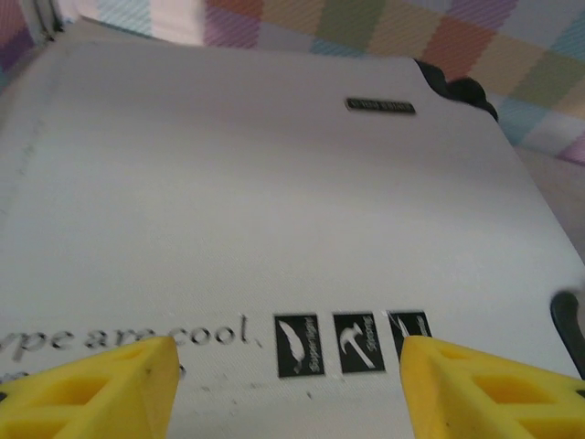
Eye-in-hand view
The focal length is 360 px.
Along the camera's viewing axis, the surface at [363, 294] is 0.173 metres out.
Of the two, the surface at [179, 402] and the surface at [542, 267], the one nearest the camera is the surface at [179, 402].
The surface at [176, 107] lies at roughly 0.227 metres from the camera.
